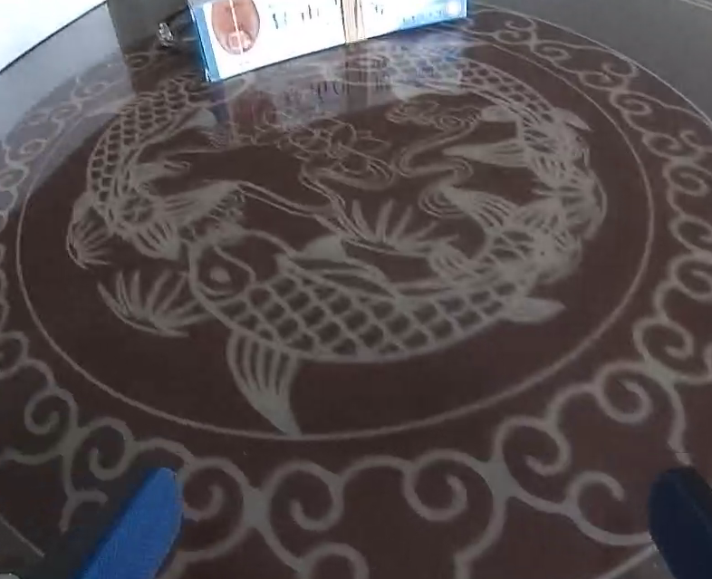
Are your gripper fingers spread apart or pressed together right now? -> They are spread apart, with a wide gap between them.
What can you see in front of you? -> A patterned dark tabletop, a blue-and-white box and two gripper fingers.
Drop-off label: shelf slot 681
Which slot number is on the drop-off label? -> Slot 681
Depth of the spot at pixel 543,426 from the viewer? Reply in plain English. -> 130 mm.
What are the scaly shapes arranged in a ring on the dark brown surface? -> They are drawings of fish that look like koi.
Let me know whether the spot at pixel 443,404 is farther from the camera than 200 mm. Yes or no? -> no
